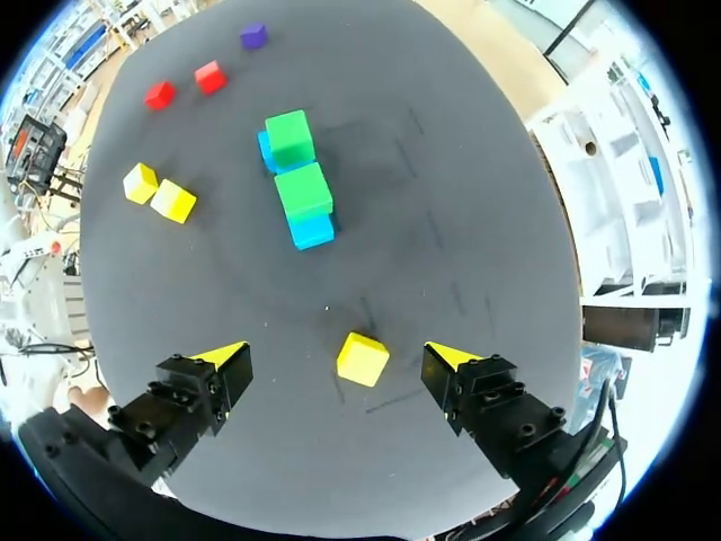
In this photo, of the spot at (448, 373) and the spot at (326, 205), the one closer to the camera is the spot at (448, 373).
Seen from the camera, the spot at (339, 264) lies at a depth of 20 cm.
Measured in 3D, the distance from the spot at (316, 336) to the spot at (339, 264) is 6 cm.
The distance between the lens and the spot at (503, 183) is 21 cm.
The estimated depth of the spot at (330, 160) from the camera is 21 cm.
